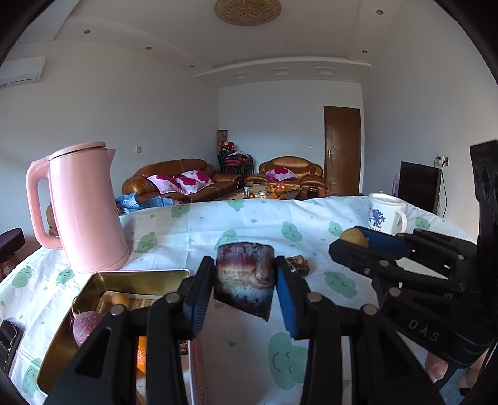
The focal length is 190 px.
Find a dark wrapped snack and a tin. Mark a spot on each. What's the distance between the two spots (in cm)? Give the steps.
Dark wrapped snack: at (244, 276), depth ~ 9.6 cm
Tin: at (93, 282), depth ~ 18.6 cm
Offset across the image ~ 21.3 cm
Depth offset = 18.6 - 9.6 = 9.0 cm
Total distance = sqrt(offset across the image**2 + depth offset**2) = sqrt(21.3**2 + 9.0**2) = 23.1 cm
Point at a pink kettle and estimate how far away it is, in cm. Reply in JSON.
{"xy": [84, 209], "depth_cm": 22.6}
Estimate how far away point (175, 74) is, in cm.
283.3
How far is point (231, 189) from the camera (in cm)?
331.2
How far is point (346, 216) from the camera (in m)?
0.449
